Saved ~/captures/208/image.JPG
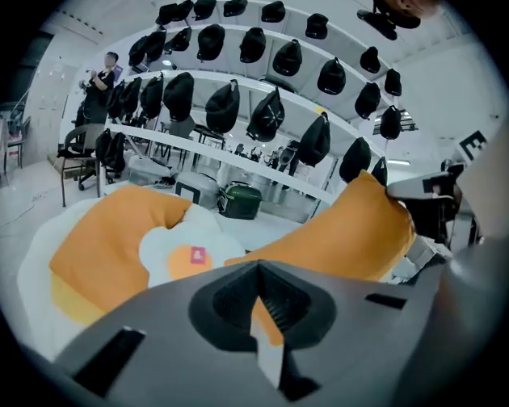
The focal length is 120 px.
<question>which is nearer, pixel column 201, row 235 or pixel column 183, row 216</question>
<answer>pixel column 201, row 235</answer>
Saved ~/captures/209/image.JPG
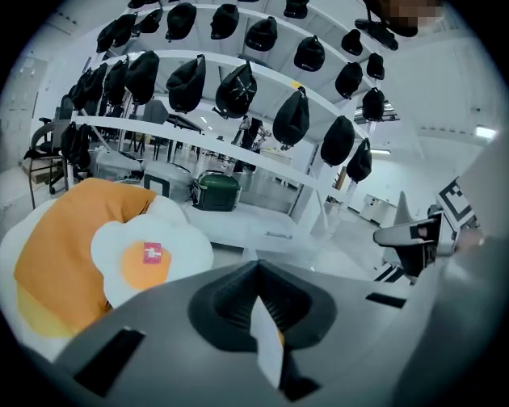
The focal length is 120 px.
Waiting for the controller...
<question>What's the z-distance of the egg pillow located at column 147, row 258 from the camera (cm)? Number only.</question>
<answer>20</answer>
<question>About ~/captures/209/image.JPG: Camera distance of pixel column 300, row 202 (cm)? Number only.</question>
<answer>122</answer>
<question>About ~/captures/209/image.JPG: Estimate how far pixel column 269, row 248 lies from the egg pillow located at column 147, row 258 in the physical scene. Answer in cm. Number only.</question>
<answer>60</answer>
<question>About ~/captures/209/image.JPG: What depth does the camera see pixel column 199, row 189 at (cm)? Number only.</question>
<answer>75</answer>
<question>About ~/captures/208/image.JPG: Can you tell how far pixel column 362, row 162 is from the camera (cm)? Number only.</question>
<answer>47</answer>
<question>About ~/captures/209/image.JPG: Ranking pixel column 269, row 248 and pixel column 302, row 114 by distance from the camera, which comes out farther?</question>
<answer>pixel column 269, row 248</answer>
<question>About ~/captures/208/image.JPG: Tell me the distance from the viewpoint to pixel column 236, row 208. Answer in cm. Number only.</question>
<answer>90</answer>
